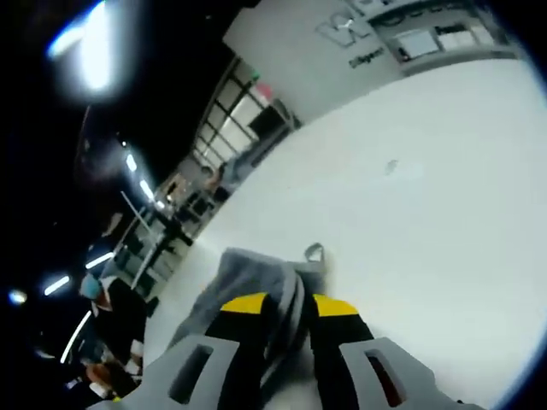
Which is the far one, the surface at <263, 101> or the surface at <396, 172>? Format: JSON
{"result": "surface at <263, 101>"}
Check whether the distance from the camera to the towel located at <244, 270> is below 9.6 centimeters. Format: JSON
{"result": false}
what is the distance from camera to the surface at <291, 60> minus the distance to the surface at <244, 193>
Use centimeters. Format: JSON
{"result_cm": 114.1}
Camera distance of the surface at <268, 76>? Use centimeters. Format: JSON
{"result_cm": 204.7}
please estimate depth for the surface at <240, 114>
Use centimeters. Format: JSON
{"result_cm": 364.2}
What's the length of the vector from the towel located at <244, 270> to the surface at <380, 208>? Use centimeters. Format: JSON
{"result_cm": 14.7}
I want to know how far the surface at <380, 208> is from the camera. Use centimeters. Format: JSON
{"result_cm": 15.4}
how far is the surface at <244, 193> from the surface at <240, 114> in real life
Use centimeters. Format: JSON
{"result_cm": 385.5}
